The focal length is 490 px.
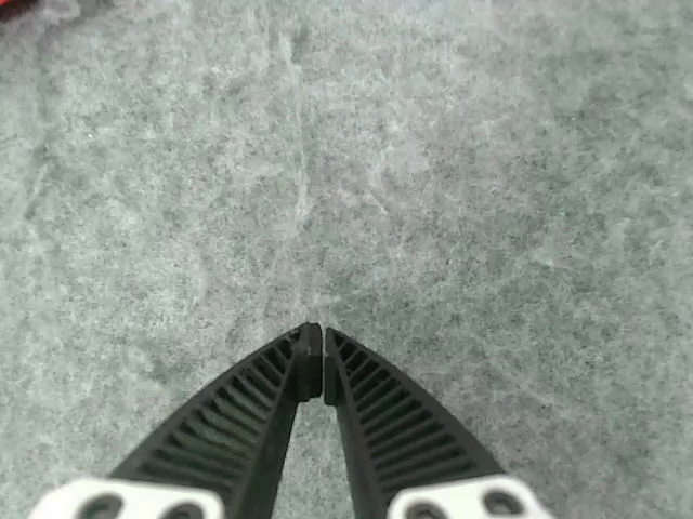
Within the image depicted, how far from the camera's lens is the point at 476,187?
0.463 ft

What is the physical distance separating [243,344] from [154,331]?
0.03 meters

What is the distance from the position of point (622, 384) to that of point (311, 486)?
0.09 meters

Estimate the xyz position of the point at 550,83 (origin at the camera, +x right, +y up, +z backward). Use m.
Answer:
(0.057, 0.052, -0.143)

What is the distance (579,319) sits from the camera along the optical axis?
136 millimetres

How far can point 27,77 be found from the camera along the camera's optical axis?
0.493ft

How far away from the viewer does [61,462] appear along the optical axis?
0.454ft

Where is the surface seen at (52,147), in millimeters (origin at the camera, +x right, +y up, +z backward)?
(-92, 34, -148)

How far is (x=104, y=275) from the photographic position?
0.14 meters

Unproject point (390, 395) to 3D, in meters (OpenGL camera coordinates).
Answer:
(0.007, -0.028, -0.100)

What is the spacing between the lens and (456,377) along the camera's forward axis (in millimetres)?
136

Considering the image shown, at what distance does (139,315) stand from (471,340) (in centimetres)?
9.5

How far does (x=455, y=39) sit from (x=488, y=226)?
57mm

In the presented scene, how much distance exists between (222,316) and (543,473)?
9.9cm

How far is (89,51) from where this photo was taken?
15.0cm

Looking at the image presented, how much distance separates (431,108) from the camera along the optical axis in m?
0.14

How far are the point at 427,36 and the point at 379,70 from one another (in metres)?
0.02

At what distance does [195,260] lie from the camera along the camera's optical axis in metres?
0.14
